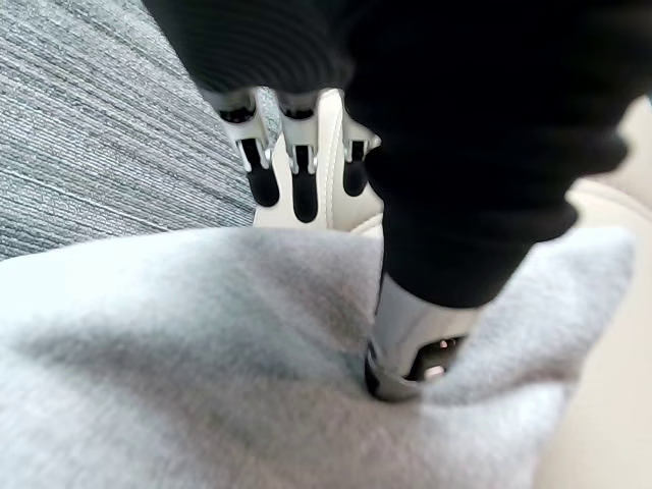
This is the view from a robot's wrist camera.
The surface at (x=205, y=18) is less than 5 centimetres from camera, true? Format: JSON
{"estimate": false}
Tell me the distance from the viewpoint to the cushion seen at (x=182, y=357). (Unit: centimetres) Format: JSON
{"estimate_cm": 9.7}
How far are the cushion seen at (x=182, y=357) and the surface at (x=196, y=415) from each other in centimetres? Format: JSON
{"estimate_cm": 1.8}
